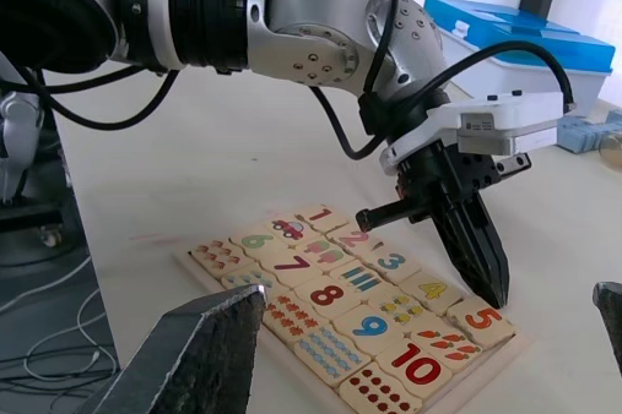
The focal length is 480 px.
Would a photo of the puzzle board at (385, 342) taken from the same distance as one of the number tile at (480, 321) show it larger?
Yes.
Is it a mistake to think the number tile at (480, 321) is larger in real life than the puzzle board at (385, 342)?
Yes.
